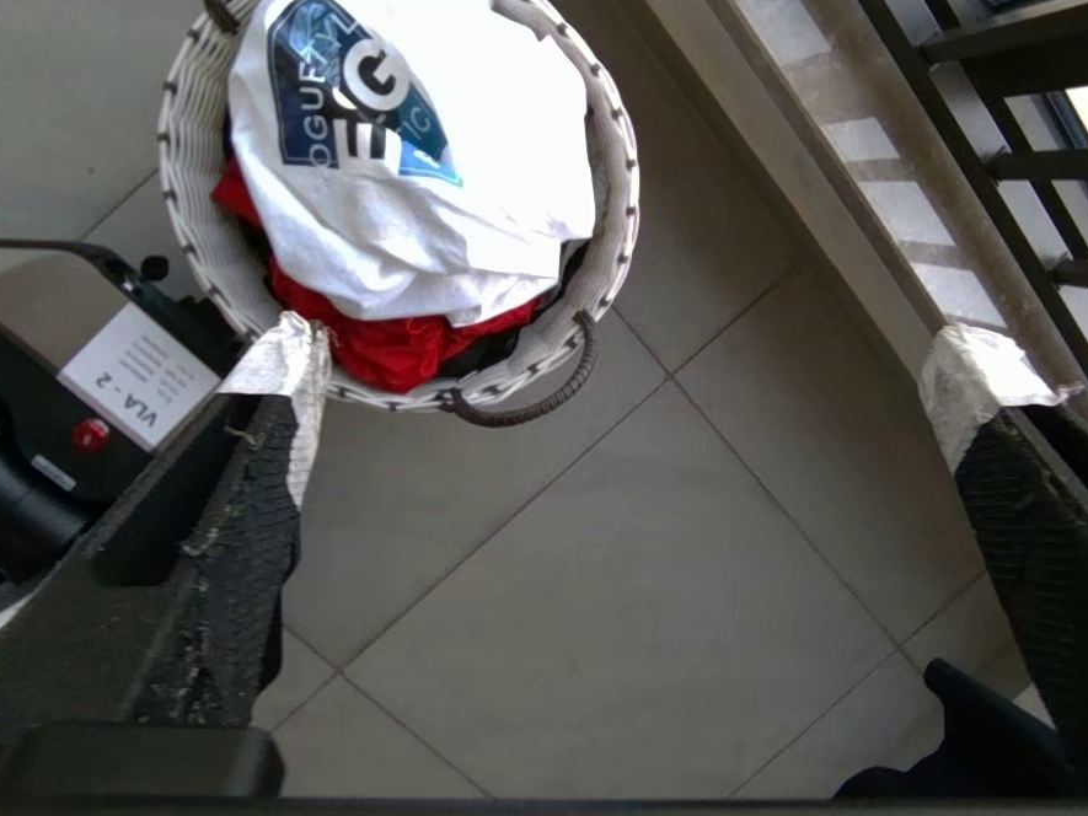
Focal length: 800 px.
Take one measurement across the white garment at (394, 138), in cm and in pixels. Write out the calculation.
Physical size: about 29.2 cm
Edges: (235, 153), (583, 122)
Size in the image = sqrt((583 - 235)^2 + (153 - 122)^2) = 349 px
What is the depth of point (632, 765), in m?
1.360
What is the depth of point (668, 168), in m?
1.161
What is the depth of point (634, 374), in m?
1.213
